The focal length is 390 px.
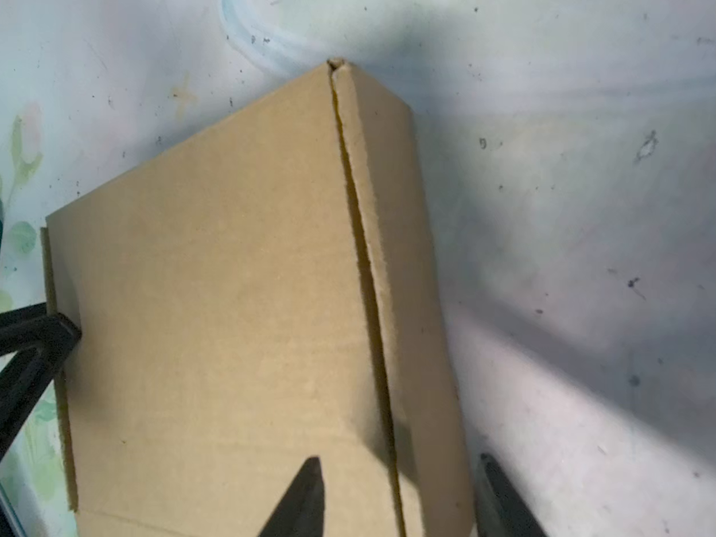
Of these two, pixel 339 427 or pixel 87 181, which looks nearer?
pixel 339 427

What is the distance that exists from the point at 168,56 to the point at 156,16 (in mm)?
26

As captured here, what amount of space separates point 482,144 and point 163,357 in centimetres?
14.7

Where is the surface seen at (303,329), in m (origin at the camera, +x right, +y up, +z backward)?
(-0.016, -0.018, -0.123)

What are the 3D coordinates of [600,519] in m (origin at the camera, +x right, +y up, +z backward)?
(0.074, -0.072, -0.114)

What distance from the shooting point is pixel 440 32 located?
13.4 cm

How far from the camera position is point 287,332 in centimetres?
12.7

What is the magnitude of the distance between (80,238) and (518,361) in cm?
20.8

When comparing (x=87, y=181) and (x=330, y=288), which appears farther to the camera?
(x=87, y=181)

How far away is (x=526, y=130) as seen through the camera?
0.120 metres

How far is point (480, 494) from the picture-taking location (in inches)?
3.56

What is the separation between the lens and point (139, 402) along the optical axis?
0.589 feet

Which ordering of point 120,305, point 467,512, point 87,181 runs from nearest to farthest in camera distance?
point 467,512 < point 120,305 < point 87,181

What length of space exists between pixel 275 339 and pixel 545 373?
8.8 centimetres

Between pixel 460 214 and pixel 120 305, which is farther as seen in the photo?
pixel 120 305

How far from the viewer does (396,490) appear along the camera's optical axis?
11.0 cm

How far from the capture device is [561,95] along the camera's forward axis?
0.113 m

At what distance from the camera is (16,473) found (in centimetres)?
37.3

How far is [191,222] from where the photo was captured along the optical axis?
0.152m

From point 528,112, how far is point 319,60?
0.303 feet

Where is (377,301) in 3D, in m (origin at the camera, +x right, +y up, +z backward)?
(0.006, -0.009, -0.110)

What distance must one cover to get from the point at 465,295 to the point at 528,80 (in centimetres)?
7.0

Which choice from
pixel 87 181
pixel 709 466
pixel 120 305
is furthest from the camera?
pixel 87 181
